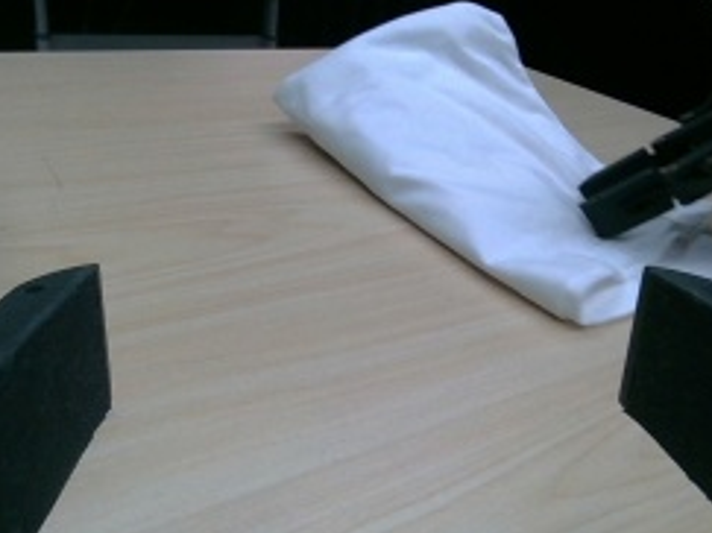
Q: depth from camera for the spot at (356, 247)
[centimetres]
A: Approximately 30.0 cm
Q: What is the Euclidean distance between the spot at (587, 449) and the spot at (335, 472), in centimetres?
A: Approximately 8.3 cm
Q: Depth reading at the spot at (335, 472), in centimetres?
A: Approximately 18.3 cm
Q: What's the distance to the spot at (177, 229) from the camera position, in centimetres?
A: Approximately 29.2 cm
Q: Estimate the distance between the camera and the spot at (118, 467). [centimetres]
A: Approximately 17.3 cm
